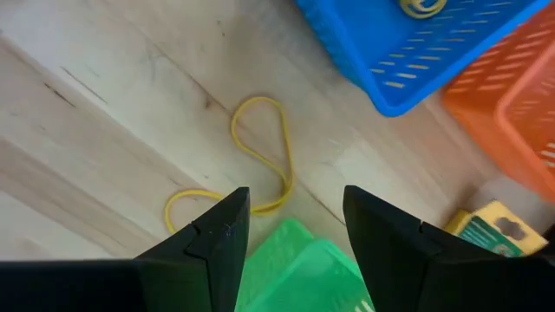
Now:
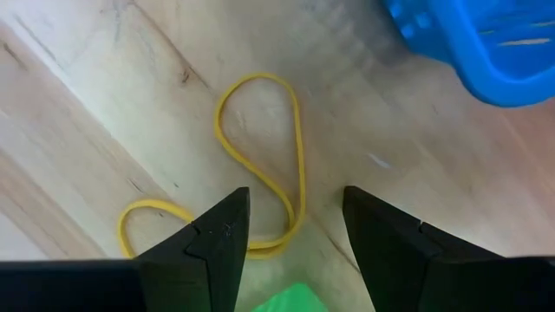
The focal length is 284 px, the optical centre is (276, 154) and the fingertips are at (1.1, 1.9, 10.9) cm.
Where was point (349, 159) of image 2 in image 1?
[317, 144]
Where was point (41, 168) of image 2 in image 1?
[94, 183]
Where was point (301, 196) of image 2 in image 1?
[292, 171]
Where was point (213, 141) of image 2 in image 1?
[231, 144]
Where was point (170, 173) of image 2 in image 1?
[201, 169]
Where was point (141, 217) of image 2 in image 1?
[180, 205]
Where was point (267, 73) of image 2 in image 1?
[261, 96]
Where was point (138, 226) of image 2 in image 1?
[178, 211]
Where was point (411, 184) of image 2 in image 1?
[352, 153]
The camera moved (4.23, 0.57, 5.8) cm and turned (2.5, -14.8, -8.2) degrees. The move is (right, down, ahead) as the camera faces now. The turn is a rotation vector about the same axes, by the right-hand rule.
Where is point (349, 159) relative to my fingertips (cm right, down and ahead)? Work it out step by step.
Match in image 1: (317, 144)
Lens distortion: small
With the camera's turn undone = (317, 144) rotated by (-2.5, 14.8, 8.2) degrees = (397, 168)
Shift in x = 397 - 349 = 48 px
Pixels from centre = 397 - 276 = 121 px
Depth = (focal length × move right - pixels from centre × move ahead) / shift = (284 × 4.23 - 121 × 5.8) / 48 = (1201.32 - 701.8) / 48 = 499.52 / 48 = 10.4 cm
Right of the camera = (x - centre x) × depth / focal length = (349 - 276) × 10.4 / 284 = 2.7 cm
Down from the camera = (y - centre y) × depth / focal length = (159 - 154) × 10.4 / 284 = 0.2 cm
Offset = (right, down, depth) - fingertips = (2.7, 0.2, 10.4) - (1.1, 1.9, 10.9) = (1.6, -1.7, -0.5) cm
If I closed now, would that point be between the fingertips? maybe
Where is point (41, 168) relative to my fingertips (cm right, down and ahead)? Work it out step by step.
Match in image 1: (94, 183)
Lens distortion: small
With the camera's turn undone = (94, 183) rotated by (-2.5, 14.8, 8.2) degrees = (181, 173)
Shift in x = 181 - 41 = 140 px
Pixels from centre = 181 - 276 = -95 px
Depth = (focal length × move right - pixels from centre × move ahead) / shift = (284 × 4.23 - (-95) × 5.8) / 140 = (1201.32 - (-551)) / 140 = 1752.32 / 140 = 12.5 cm
Right of the camera ≈ -10.5 cm
Down from the camera ≈ 0.6 cm
Offset = (right, down, depth) - fingertips = (-10.5, 0.6, 12.5) - (1.1, 1.9, 10.9) = (-11.6, -1.3, 1.6) cm
If I closed now, would that point be between the fingertips? no
